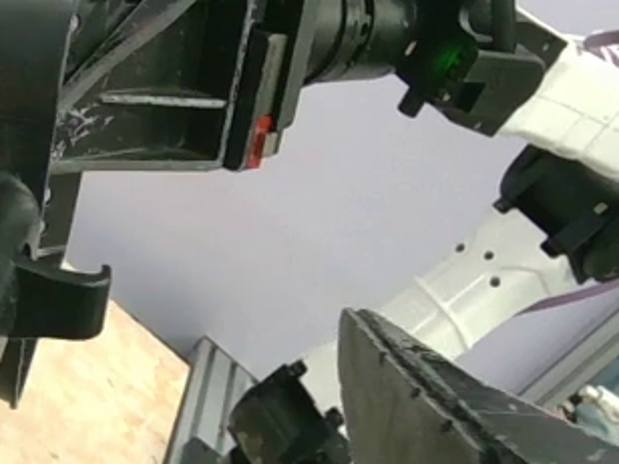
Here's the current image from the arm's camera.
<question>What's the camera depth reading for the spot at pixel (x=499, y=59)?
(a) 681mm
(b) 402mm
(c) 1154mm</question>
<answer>(b) 402mm</answer>
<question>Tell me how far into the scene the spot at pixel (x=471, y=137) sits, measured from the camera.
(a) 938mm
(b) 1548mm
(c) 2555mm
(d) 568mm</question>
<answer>(a) 938mm</answer>
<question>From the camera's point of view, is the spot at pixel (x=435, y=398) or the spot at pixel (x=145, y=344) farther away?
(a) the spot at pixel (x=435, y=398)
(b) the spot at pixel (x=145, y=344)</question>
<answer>(b) the spot at pixel (x=145, y=344)</answer>
